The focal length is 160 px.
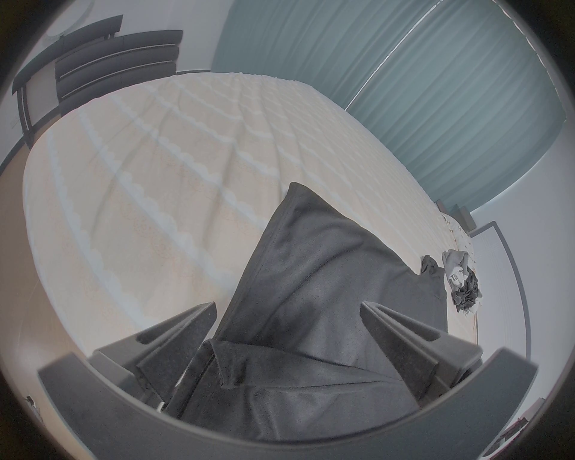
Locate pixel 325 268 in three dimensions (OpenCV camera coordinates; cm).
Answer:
(4.8, 4.7, 18.5)

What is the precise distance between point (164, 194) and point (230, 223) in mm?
82

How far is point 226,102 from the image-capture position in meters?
0.288

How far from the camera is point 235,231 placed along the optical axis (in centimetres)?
16.5

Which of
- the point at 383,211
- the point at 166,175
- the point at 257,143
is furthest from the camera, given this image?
the point at 383,211

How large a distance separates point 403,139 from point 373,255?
149.5 cm

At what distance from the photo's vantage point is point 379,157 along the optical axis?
2.068 feet

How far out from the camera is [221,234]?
15.6 centimetres

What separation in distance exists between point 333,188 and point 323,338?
0.251m

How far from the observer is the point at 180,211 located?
14.3cm

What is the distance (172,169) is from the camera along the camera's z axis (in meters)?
0.159

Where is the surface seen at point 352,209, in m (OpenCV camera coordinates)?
(0.131, -0.042, 0.292)

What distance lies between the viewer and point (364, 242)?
9.43 inches

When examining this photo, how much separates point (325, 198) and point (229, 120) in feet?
0.786

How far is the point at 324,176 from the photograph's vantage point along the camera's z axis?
29.7 cm

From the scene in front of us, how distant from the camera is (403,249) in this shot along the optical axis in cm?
32.7

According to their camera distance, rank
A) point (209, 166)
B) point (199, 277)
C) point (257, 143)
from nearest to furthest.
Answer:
point (199, 277) < point (209, 166) < point (257, 143)

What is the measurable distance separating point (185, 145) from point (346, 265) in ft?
0.929

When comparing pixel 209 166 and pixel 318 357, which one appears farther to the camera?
pixel 209 166

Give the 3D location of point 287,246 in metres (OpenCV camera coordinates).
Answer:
(0.001, 0.018, 0.174)

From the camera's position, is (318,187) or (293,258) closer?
(293,258)

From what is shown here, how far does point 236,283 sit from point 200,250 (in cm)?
4.7

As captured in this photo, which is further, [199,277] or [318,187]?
[318,187]
